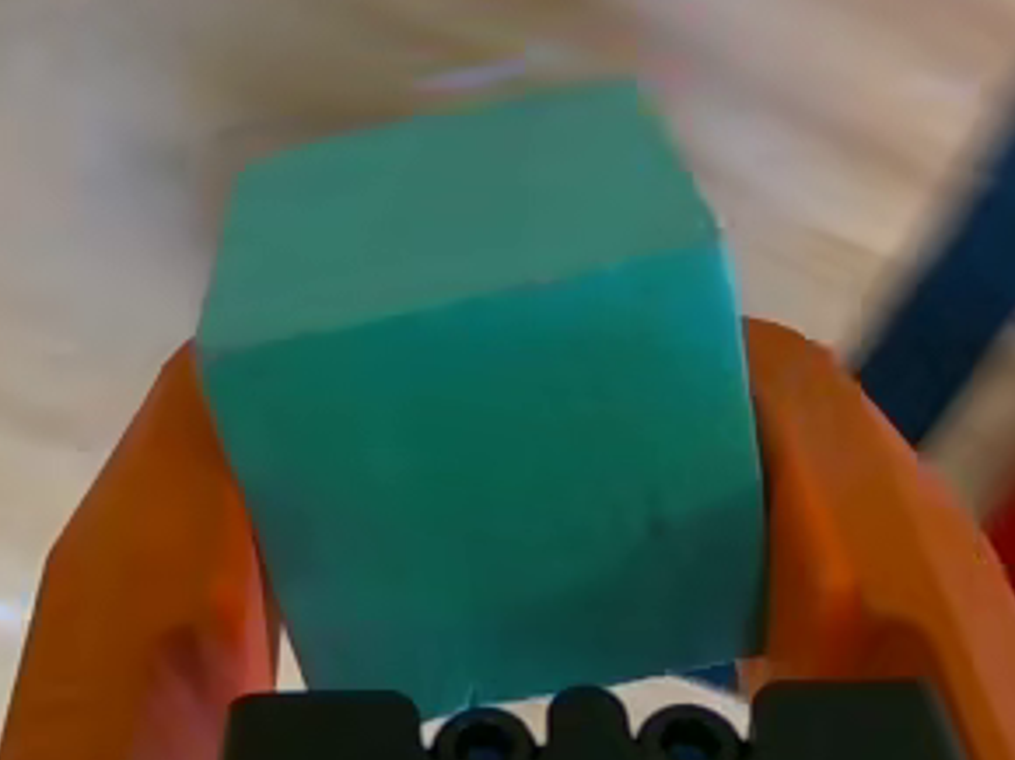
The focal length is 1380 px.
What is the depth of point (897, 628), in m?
0.097
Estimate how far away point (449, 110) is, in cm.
16.2
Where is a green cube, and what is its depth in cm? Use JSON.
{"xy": [470, 351], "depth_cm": 10.7}
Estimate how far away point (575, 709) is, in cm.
8.5
